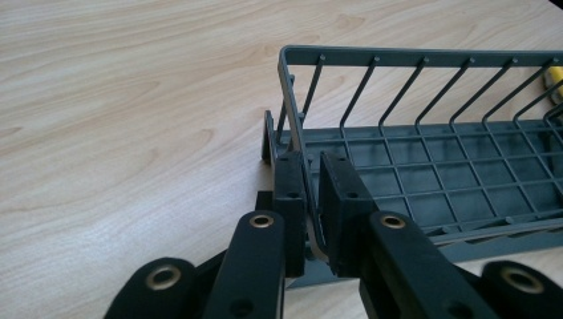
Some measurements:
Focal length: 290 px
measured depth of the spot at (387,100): 26.6 centimeters
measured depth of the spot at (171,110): 22.8 centimeters
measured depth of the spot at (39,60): 23.3 centimeters
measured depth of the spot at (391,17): 33.1 centimeters
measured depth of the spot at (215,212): 19.3 centimeters
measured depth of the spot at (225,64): 25.9 centimeters
